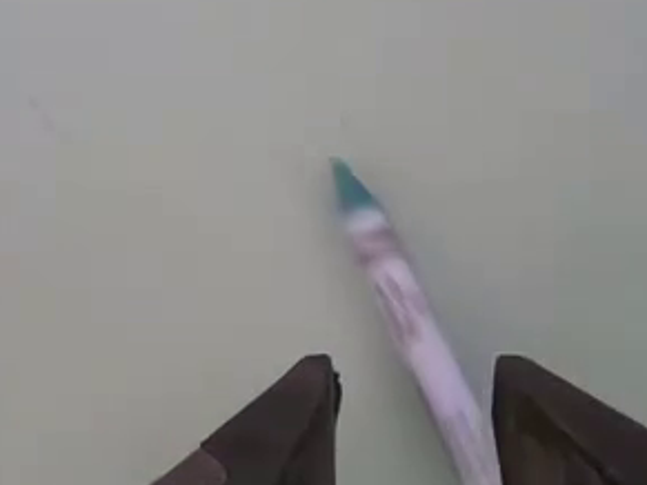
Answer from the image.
From this vantage point, how far off is the surface at x=276, y=230?
approximately 17.7 cm

What depth would a depth sensor at the camera report for the surface at x=414, y=341?
approximately 16.5 cm

how far away is the surface at x=267, y=319 from the camera in this shot
approximately 17.2 cm

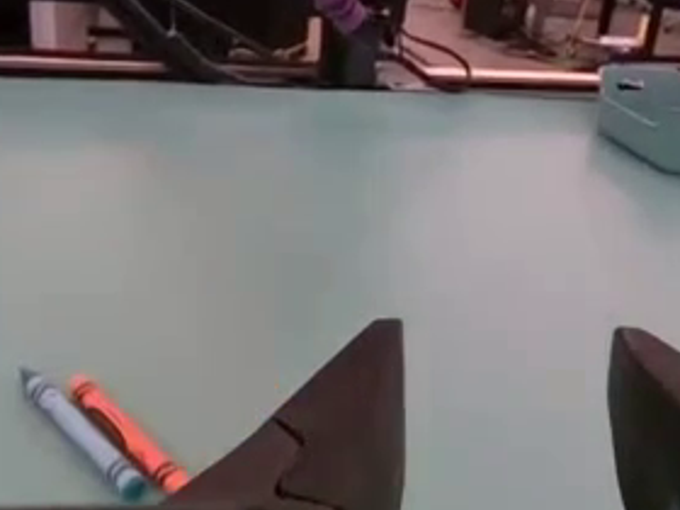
From this vantage point, how far off is the surface at x=554, y=367?
approximately 38.1 cm

What depth would a depth sensor at the camera report for the surface at x=581, y=3?
approximately 472.4 cm

how far away is the surface at x=489, y=205 from the camera in this shot
approximately 55.7 cm

